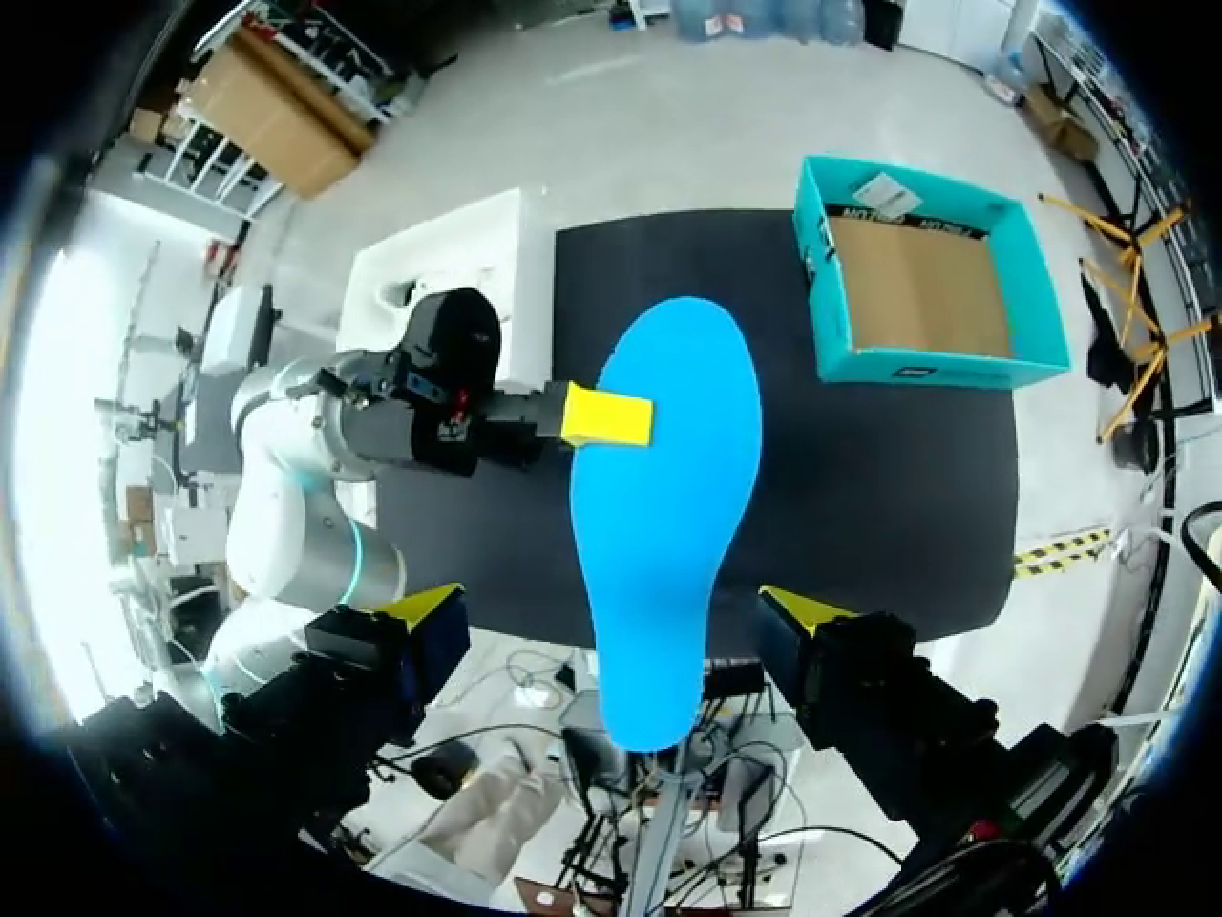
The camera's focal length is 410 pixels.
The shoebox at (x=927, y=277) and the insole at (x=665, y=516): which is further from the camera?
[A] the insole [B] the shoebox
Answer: B
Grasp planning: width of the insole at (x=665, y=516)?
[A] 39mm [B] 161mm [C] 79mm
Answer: C
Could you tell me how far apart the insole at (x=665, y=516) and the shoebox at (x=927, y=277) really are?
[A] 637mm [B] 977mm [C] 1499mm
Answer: A
